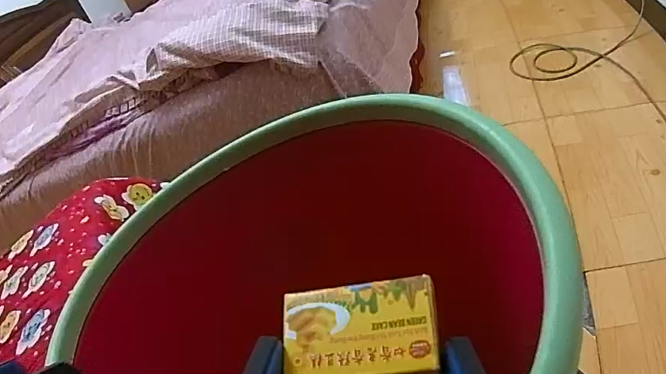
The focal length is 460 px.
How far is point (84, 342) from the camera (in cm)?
20.4
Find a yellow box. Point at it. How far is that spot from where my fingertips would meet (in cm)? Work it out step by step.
Where the fingertips would meet: at (364, 360), depth ≈ 12.9 cm
Yellow box: at (365, 335), depth ≈ 11.4 cm
Forward = object depth − fingertip depth = 11.4 − 12.9 = -1.5 cm
Right of the fingertips ≈ 0.0 cm
Down from the fingertips ≈ -1.1 cm
Straight-line distance = √(forward² + right² + down²) = √((-1.5)² + 0.0² + (-1.1)²) = 1.9 cm
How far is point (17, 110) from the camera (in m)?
1.65
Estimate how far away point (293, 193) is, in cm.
27.9
